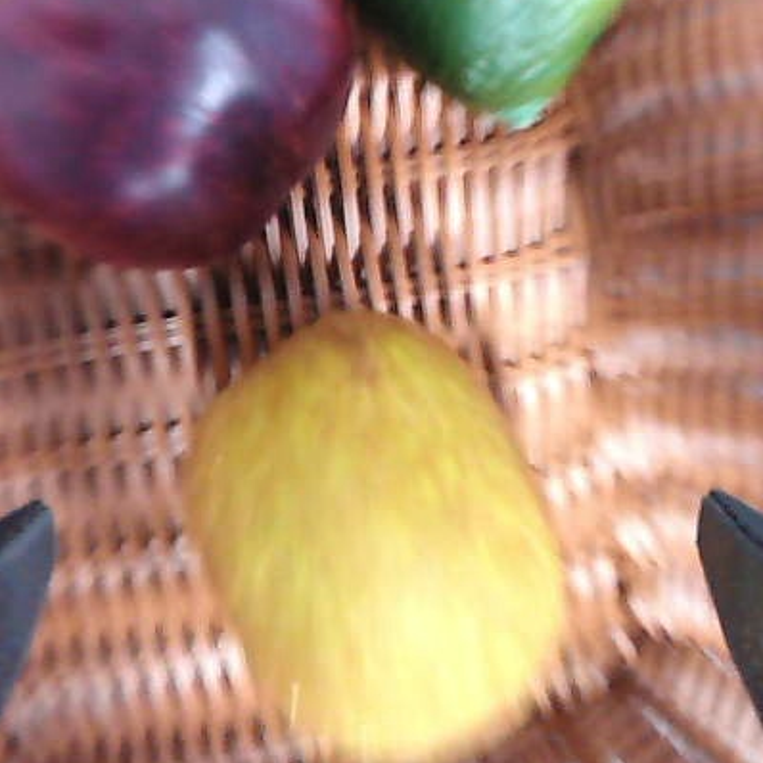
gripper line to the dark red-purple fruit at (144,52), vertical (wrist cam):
Up 6.3 cm
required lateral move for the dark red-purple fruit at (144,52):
Left
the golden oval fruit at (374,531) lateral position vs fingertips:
Left 0.2 cm
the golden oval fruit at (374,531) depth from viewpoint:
12.5 cm
